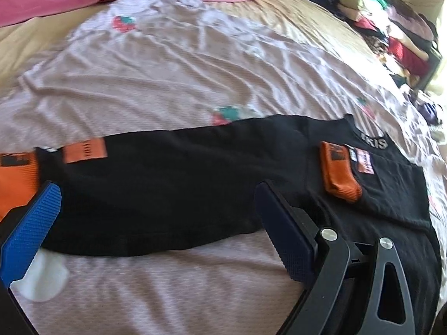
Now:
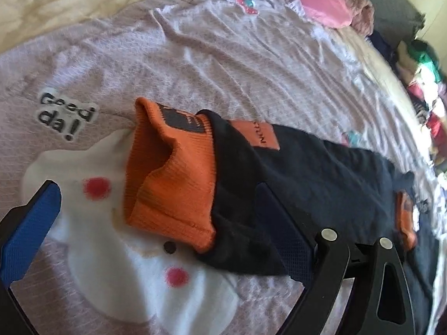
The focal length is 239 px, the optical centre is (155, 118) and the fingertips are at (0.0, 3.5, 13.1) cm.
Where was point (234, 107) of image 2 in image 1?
[73, 134]
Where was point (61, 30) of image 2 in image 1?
out of view
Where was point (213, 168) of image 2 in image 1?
[36, 185]
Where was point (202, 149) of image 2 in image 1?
[28, 175]
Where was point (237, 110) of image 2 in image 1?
[75, 135]
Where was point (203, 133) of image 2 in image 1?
[29, 164]
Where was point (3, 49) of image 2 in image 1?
out of view
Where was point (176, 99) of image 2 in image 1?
[30, 142]
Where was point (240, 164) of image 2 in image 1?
[54, 179]
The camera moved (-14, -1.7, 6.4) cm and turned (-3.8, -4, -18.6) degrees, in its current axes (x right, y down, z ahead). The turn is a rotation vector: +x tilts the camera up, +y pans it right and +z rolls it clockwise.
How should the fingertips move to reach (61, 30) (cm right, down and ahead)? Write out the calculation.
In image 1: out of view, so can't triangulate
Depth ≈ 20.2 cm
Right of the camera ≈ -8.9 cm
Down from the camera ≈ -8.3 cm
From the fingertips = (right, down, depth) - fingertips = (-8.9, -8.3, 20.2) - (0.0, 3.5, 13.1) = (-8.9, -11.8, 7.1) cm
Between the fingers? no
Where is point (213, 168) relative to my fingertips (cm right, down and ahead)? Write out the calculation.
In image 1: (36, 185)
Lens distortion: too large to triangulate
Depth ≈ 13.6 cm
Right of the camera = (x - centre x) · depth / focal length = (213 - 155) · 13.6 / 239 = 3.3 cm
Down from the camera = (y - centre y) · depth / focal length = (168 - 118) · 13.6 / 239 = 2.8 cm
From the fingertips = (right, down, depth) - fingertips = (3.3, 2.8, 13.6) - (0.0, 3.5, 13.1) = (3.3, -0.7, 0.5) cm
Between the fingers? maybe
